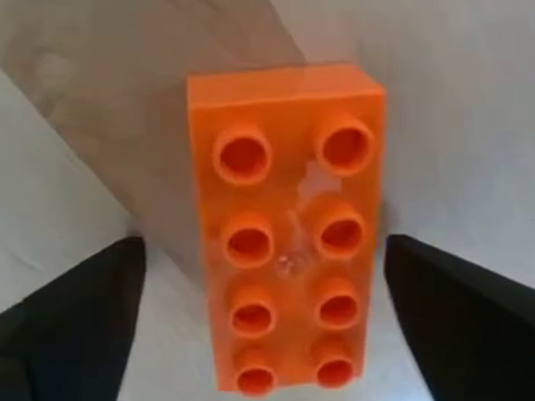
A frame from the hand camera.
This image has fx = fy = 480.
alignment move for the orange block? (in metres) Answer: 0.001 to the right, 0.020 up
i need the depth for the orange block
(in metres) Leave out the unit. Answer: 0.080
